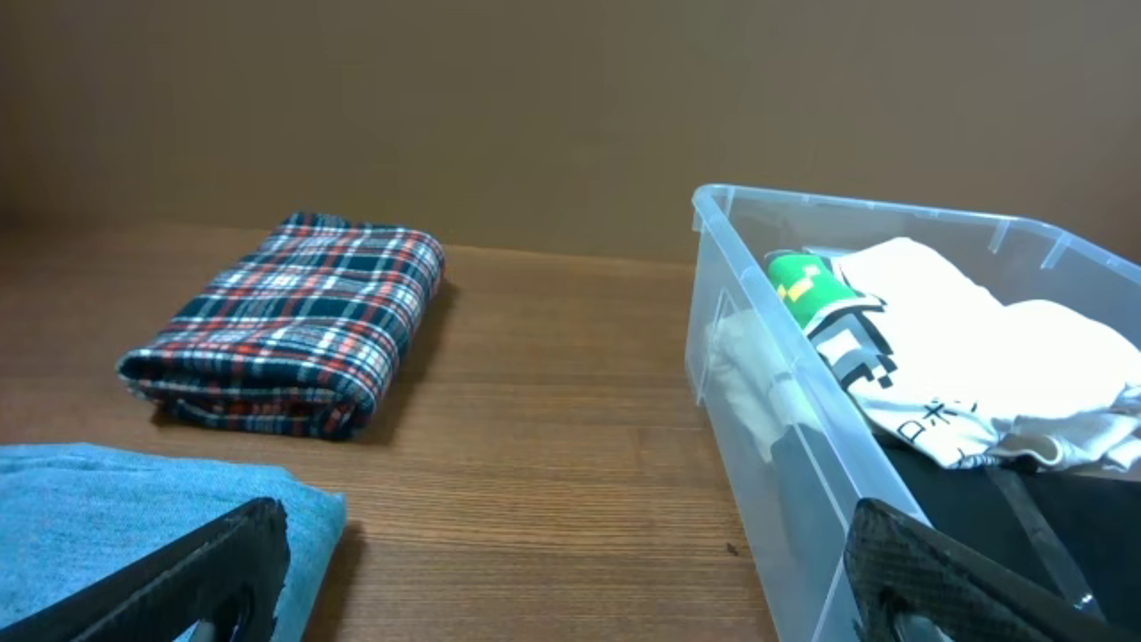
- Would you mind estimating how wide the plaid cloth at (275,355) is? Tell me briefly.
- Probably around 21.5 cm.
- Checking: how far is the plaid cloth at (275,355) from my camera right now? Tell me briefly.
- The camera is 32.1 cm from the plaid cloth at (275,355).
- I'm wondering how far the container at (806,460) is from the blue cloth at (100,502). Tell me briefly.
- Estimated: 28.7 cm.
